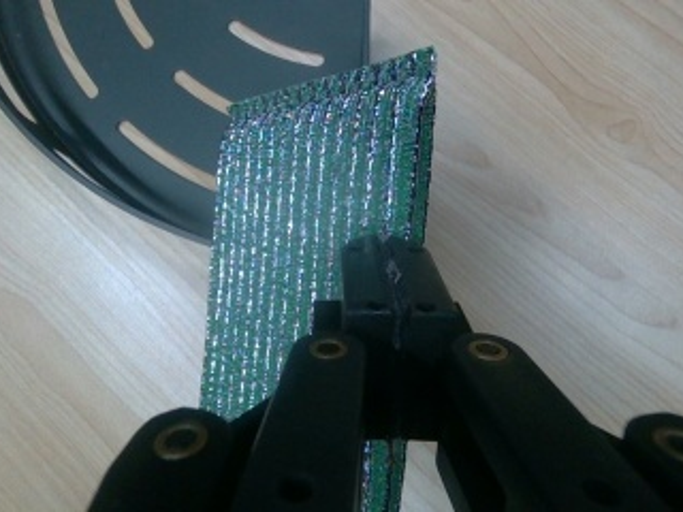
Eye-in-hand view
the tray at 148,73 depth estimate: 24.8 cm
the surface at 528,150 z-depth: 23.6 cm
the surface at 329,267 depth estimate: 13.3 cm
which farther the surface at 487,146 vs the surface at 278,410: the surface at 487,146
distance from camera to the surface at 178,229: 23.4 cm
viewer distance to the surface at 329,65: 24.5 cm
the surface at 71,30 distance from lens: 25.3 cm
